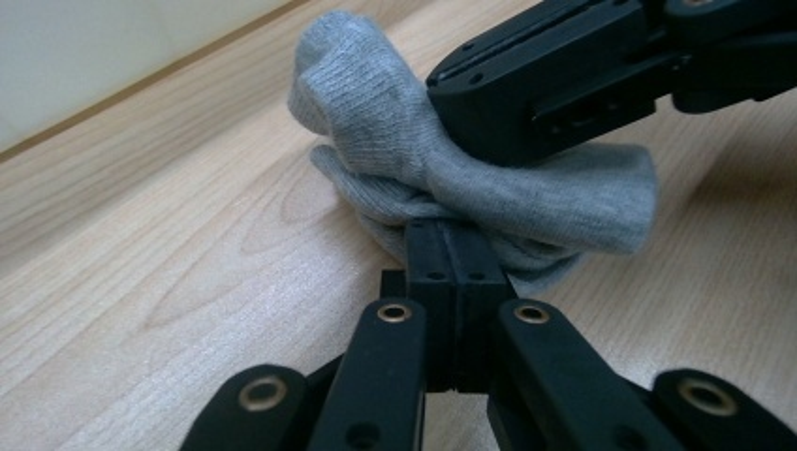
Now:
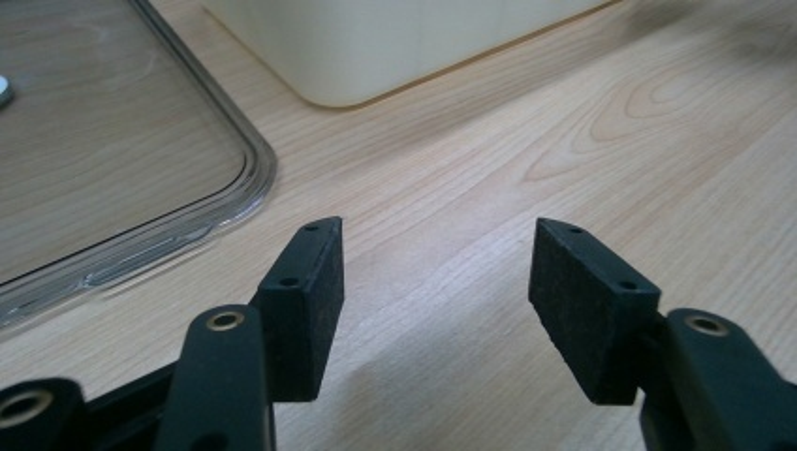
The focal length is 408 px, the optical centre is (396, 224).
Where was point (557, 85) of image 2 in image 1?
[261, 117]
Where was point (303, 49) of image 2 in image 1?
out of view
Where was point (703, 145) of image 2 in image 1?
hidden
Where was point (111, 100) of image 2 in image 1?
out of view
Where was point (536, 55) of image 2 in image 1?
[250, 61]
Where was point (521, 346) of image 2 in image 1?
out of view
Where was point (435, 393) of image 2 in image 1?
out of view
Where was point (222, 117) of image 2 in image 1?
out of view
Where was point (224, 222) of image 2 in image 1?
out of view
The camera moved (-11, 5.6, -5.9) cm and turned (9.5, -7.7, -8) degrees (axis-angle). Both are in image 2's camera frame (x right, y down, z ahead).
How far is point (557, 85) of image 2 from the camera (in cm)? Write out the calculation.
Match in image 1: (261, 117)
Lens distortion: small
With the camera's turn undone = (261, 117) rotated by (-9.5, 7.7, 8) degrees = (333, 176)
Parallax in x = 333 - 557 = -224 px
Pixels from centre = 333 - 396 = -63 px
Depth = (focal length · move right - pixels from centre · move ahead) / parallax = (408 · (-11) - (-63) · (-5.9)) / (-224) = (-4488 - 371.7) / (-224) = -4859.7 / (-224) = 21.7 cm
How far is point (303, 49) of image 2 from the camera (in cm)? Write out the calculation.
Match in image 1: out of view, so can't triangulate
Estimated depth ≈ 17.8 cm
